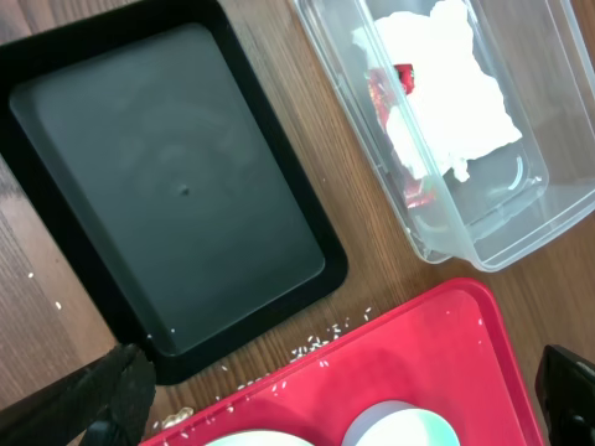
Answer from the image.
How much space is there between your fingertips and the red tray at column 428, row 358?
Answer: Roughly 0.354 m.
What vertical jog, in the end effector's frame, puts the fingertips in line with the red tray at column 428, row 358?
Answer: Go 0.240 m down.
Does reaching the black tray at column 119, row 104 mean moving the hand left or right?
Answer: Left.
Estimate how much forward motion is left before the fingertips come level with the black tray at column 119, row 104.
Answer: 0.267 m in the pointing direction.
